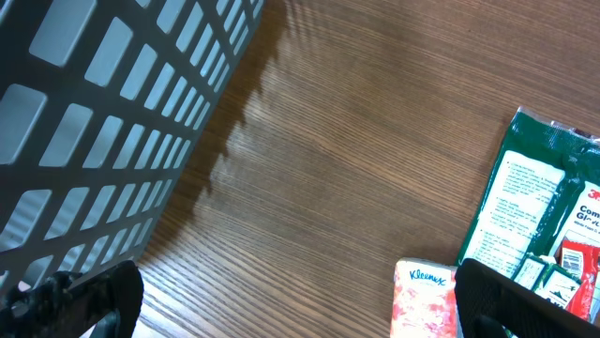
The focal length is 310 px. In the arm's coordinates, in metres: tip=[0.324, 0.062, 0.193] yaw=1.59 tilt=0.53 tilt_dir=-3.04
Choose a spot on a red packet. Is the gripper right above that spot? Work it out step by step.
Red packet: pixel (579, 253)
Where the gripper would land: (309, 220)
Offset right in the image ≈ 0.241 m
Offset up in the image ≈ -0.025 m
Image right, in the arm's axes = (cos(yaw), sin(yaw)) = (cos(1.59), sin(1.59)) = (-0.019, 1.000)
Image up, in the arm's axes = (-sin(yaw), cos(yaw)) = (-1.000, -0.019)
Move = offset right × image right + offset up × image up = 0.241 × (-0.019, 1.000) + (-0.025) × (-1.000, -0.019) = (0.020, 0.241) m
Target = tip + move = (0.324, 0.062) + (0.020, 0.241) = (0.344, 0.303) m
Distance to move = √(0.020² + 0.241²) = 0.242 m
Lined up (within 0.02 m)? 0.242 ≥ 0.02, so no
